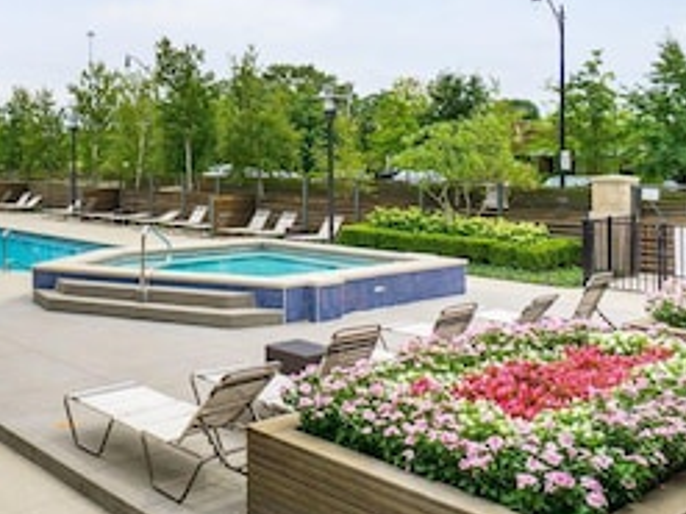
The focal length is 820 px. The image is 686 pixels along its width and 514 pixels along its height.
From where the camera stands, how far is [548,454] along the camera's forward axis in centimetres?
383

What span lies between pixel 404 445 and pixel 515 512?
1.89 feet

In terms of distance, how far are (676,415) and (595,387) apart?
572mm

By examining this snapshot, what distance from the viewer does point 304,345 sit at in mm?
7529

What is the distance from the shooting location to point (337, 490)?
4.12 m

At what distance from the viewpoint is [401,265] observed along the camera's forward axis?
12774mm

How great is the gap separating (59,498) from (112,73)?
25.7m

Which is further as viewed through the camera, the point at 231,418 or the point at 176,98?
the point at 176,98

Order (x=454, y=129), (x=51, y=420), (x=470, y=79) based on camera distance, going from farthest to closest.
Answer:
(x=470, y=79), (x=454, y=129), (x=51, y=420)

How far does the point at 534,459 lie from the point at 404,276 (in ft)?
28.1

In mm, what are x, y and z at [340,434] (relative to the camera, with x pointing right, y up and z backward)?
(-54, -860, -4326)

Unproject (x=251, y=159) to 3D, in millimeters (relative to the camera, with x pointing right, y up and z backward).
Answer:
(-2765, 2916, -24504)

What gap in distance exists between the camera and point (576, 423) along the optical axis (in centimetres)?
426

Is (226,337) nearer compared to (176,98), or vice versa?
(226,337)

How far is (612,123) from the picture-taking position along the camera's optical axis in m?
29.7

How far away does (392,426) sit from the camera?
13.7 ft

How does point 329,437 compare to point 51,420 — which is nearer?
point 329,437

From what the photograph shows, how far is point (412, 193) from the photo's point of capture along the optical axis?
23810 mm

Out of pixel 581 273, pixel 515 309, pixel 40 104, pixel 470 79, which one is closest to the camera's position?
pixel 515 309

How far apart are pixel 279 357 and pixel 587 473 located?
12.6ft

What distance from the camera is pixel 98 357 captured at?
8.03m

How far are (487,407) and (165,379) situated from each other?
12.3ft

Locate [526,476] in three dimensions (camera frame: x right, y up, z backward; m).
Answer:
(0.67, -0.85, -3.70)
